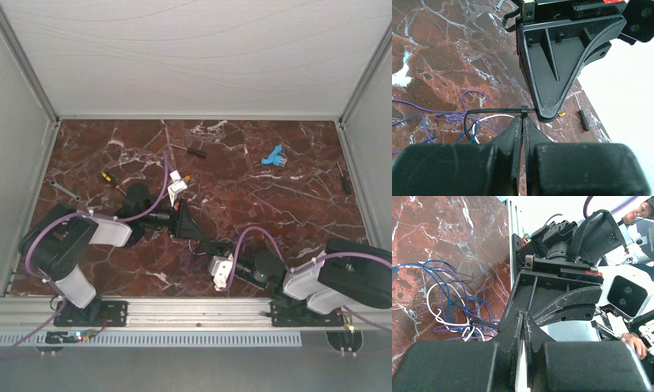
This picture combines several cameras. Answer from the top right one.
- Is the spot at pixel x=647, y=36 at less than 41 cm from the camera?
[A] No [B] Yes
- [B] Yes
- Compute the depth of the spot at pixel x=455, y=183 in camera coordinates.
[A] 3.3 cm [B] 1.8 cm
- [A] 3.3 cm
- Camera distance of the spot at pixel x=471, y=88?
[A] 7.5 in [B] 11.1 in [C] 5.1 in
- [B] 11.1 in
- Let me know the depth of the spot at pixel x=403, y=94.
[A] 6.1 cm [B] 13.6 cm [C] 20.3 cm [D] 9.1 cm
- [C] 20.3 cm
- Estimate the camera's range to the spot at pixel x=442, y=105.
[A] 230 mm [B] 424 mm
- [A] 230 mm
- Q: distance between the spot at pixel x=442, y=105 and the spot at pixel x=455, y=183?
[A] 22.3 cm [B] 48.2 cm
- [A] 22.3 cm
